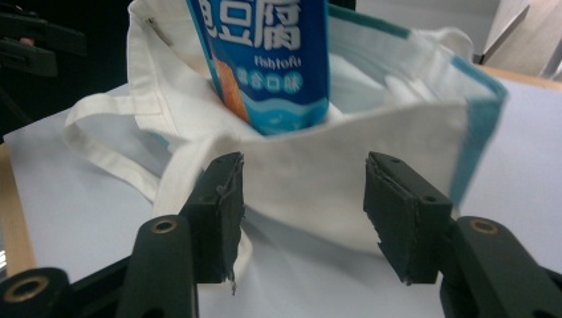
<question>What's the depth to the surface at <379, 195>?</question>
<answer>about 9.0 cm</answer>
<question>From the camera's point of view, how much farther is the surface at <131, 47> than the surface at <351, 293>?</question>
<answer>about 10.4 cm</answer>
<question>I'd like the distance from the camera to the surface at <147, 200>.</question>
<answer>about 29.2 cm</answer>
<question>Camera-to-surface at <473, 231> range?</question>
<answer>about 6.4 cm</answer>
<question>How far apart, point to point, are the surface at <351, 293> and the surface at <473, 231>?</question>
<answer>about 16.1 cm</answer>
<question>I want to know how far the surface at <398, 237> is from the camera.</question>
<answer>about 8.0 cm</answer>
